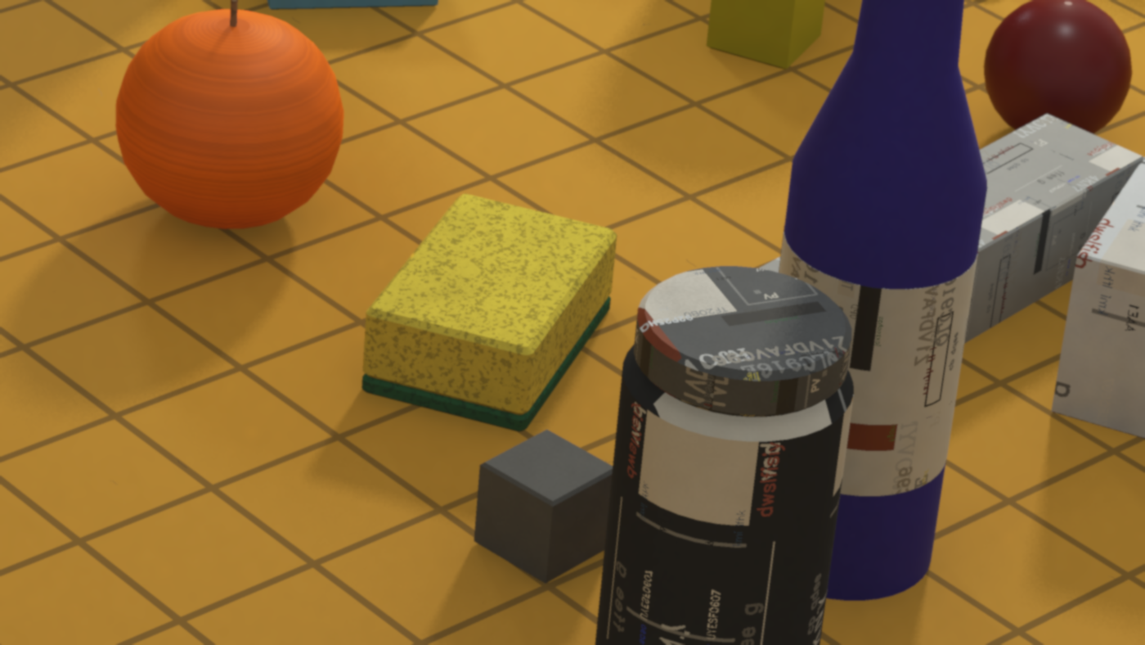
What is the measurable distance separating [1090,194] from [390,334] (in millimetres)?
272

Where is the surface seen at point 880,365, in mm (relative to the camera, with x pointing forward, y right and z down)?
(1206, 94, 13)

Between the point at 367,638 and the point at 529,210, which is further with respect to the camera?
the point at 529,210

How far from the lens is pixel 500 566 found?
4.108 ft

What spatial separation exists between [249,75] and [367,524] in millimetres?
193

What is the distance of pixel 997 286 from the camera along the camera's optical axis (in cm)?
139.3

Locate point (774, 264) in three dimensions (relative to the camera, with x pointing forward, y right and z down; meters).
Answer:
(1.352, 0.069, -0.020)

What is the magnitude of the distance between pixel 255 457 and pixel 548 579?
11.5cm

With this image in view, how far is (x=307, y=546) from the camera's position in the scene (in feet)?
4.113

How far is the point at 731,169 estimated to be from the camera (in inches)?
58.61

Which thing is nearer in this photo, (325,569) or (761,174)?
(325,569)

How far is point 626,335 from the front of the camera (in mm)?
1380

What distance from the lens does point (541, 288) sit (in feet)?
4.389

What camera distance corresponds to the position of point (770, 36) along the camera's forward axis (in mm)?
1557

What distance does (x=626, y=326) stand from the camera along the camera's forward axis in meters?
1.385

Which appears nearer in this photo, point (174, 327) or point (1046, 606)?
point (1046, 606)

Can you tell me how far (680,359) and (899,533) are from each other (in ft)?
0.608
